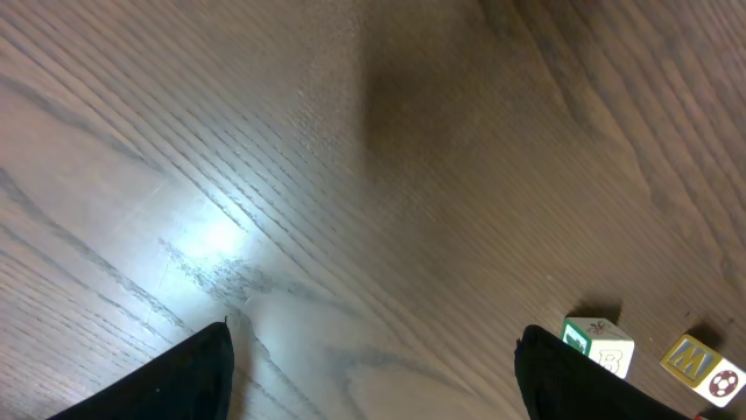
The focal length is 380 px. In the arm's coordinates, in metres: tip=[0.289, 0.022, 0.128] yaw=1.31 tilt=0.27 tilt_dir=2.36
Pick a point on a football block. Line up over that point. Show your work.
Football block: at (708, 373)
Going straight down, the gripper lands at: (343, 215)
Offset right in the image ≈ 0.244 m
Offset up in the image ≈ -0.108 m
Image right, in the arm's axes = (cos(yaw), sin(yaw)) = (cos(1.31), sin(1.31)) = (0.258, 0.966)
Image up, in the arm's axes = (-sin(yaw), cos(yaw)) = (-0.966, 0.258)
Move = offset right × image right + offset up × image up = 0.244 × (0.258, 0.966) + (-0.108) × (-0.966, 0.258) = (0.167, 0.208) m
Target = tip + move = (0.289, 0.022) + (0.167, 0.208) = (0.456, 0.230) m
Distance to move = √(0.167² + 0.208²) = 0.267 m
Lined up to begin with (within 0.02 m)? 0.267 ≥ 0.02, so no
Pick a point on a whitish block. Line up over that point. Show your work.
Whitish block: at (591, 334)
Going straight down, the gripper lands at: (343, 215)
Offset right in the image ≈ 0.159 m
Offset up in the image ≈ -0.077 m
Image right, in the arm's axes = (cos(yaw), sin(yaw)) = (cos(1.31), sin(1.31)) = (0.258, 0.966)
Image up, in the arm's axes = (-sin(yaw), cos(yaw)) = (-0.966, 0.258)
Move = offset right × image right + offset up × image up = 0.159 × (0.258, 0.966) + (-0.077) × (-0.966, 0.258) = (0.115, 0.134) m
Target = tip + move = (0.289, 0.022) + (0.115, 0.134) = (0.404, 0.156) m
Distance to move = √(0.115² + 0.134²) = 0.177 m
Lined up to begin with (within 0.02 m)? 0.177 ≥ 0.02, so no
